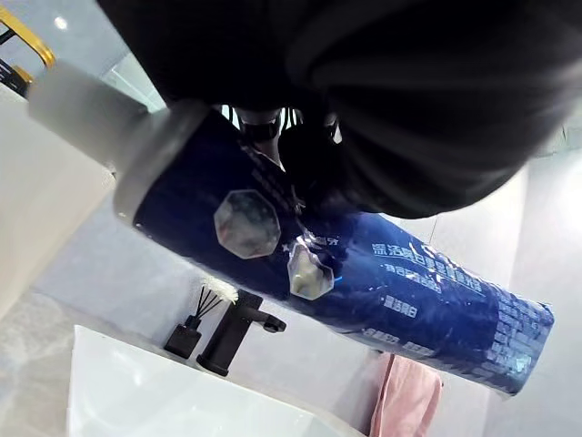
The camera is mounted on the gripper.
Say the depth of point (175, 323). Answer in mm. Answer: Roughly 435 mm.
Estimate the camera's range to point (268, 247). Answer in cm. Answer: Roughly 8.0 cm.
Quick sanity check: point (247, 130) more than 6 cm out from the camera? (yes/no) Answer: Yes.
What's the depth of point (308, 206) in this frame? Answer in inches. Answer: Roughly 3.5 in.
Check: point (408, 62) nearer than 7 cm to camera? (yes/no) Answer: Yes.
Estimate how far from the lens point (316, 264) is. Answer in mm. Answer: Roughly 89 mm.
